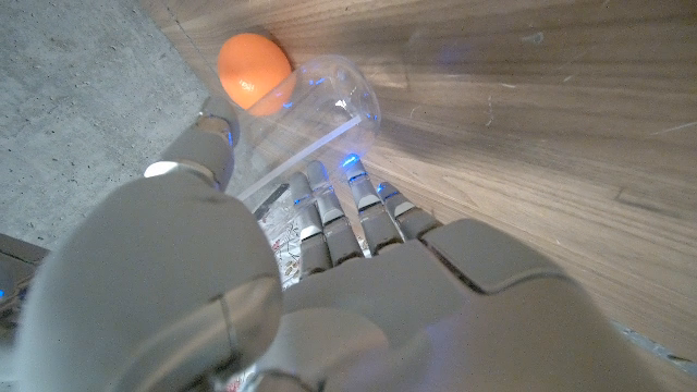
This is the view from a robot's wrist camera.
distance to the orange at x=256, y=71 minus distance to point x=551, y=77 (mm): 127
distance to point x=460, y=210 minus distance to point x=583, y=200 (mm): 96
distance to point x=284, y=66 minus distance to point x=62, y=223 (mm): -381
